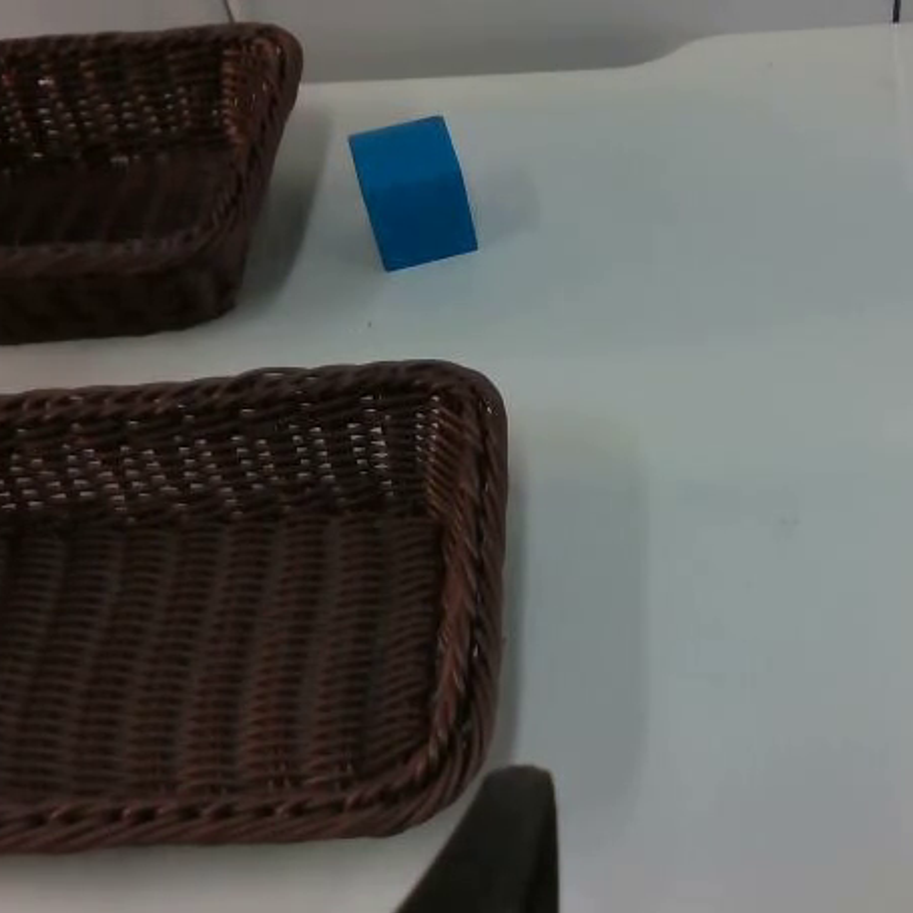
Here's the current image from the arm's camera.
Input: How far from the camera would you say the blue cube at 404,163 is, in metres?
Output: 0.591 m
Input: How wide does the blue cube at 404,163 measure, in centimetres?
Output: 4.7 cm
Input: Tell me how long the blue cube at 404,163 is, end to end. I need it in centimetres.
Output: 6.6 cm
